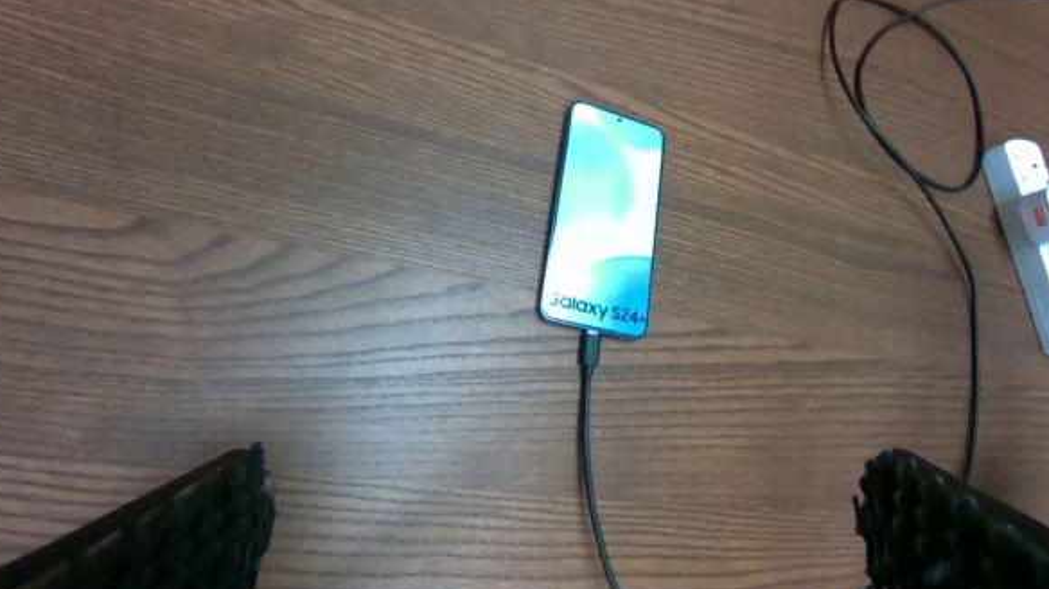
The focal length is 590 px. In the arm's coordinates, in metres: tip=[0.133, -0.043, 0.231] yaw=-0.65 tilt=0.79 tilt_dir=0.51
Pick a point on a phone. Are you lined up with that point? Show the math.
Phone: pixel (606, 216)
Spot straight below the gripper: (373, 443)
Error right in the image ≈ 0.138 m
Error up in the image ≈ 0.147 m
Image right, in the arm's axes = (cos(yaw), sin(yaw)) = (cos(-0.65), sin(-0.65)) = (0.796, -0.605)
Image up, in the arm's axes = (-sin(yaw), cos(yaw)) = (0.605, 0.796)
Move = error right × image right + error up × image up = 0.138 × (0.796, -0.605) + 0.147 × (0.605, 0.796) = (0.199, 0.034) m
New position = tip + move = (0.133, -0.043) + (0.199, 0.034) = (0.332, -0.009) m
Length of the move = √(0.199² + 0.034²) = 0.202 m
Lined up (within 0.02 m)? 0.202 ≥ 0.02, so no
